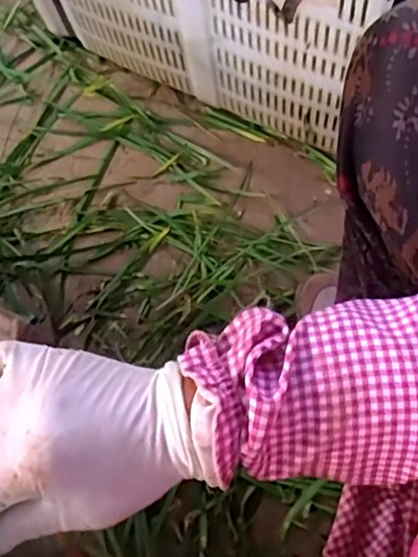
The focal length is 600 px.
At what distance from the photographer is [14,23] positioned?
89.9 cm

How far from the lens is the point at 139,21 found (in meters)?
0.712

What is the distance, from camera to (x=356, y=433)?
0.307 meters

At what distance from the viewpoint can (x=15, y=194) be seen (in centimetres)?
78.7

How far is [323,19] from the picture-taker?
1.820 ft

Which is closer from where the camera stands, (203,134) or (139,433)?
(139,433)

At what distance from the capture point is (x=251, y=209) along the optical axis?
770mm

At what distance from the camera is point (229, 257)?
2.415 ft

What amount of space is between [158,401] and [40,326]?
46.0 centimetres

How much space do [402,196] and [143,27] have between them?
47.6 cm

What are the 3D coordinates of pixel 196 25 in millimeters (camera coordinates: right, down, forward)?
(-14, -289, 662)

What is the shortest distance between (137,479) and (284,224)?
1.649 ft

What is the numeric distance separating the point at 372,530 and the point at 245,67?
19.68 inches

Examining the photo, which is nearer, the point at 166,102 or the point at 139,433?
the point at 139,433

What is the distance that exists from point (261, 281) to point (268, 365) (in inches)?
16.30

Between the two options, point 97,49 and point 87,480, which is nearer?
point 87,480

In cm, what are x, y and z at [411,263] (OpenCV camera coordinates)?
(13.3, -1.0, 39.0)

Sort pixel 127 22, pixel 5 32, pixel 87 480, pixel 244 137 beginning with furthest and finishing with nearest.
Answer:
pixel 5 32 → pixel 244 137 → pixel 127 22 → pixel 87 480

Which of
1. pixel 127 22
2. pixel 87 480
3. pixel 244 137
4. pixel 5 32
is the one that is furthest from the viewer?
pixel 5 32

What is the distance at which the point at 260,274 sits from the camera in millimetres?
727

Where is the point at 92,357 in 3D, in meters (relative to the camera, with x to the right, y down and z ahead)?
(-0.061, 0.040, 0.333)

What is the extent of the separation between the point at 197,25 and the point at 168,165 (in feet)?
0.644

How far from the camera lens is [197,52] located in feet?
2.341
